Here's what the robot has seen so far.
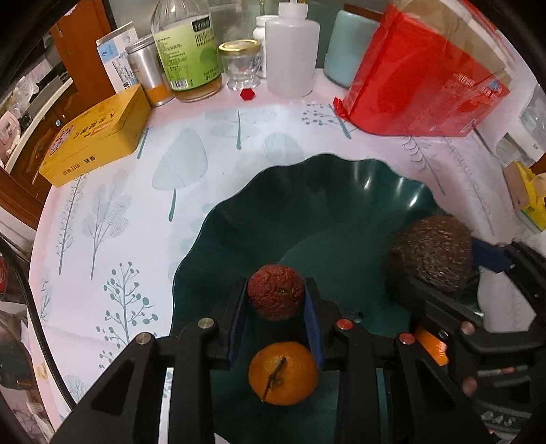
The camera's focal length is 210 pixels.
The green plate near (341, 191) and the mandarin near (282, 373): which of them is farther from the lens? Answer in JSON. {"result": "green plate"}
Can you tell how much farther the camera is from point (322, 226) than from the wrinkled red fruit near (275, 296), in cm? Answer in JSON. {"result_cm": 5.0}
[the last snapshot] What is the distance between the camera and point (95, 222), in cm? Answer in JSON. {"result_cm": 16.4}
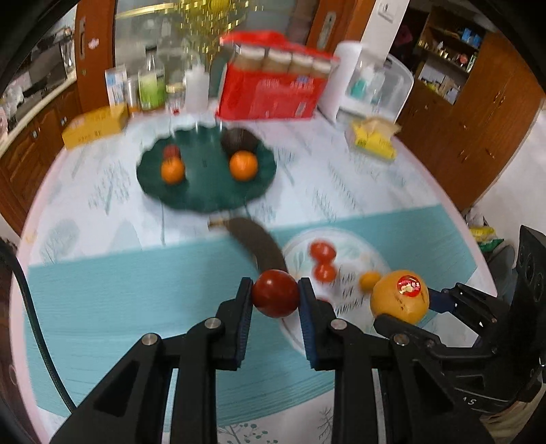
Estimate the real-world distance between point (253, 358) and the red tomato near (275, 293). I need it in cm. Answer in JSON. {"result_cm": 14.2}
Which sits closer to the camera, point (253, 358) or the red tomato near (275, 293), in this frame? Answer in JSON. {"result": "red tomato near (275, 293)"}
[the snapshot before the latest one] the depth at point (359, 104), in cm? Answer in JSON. {"result_cm": 17.5}
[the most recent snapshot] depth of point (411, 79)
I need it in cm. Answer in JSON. {"result_cm": 42.2}
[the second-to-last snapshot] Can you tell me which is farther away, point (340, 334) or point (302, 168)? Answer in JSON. {"result": "point (302, 168)"}
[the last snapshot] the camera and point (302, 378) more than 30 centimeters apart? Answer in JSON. {"result": false}
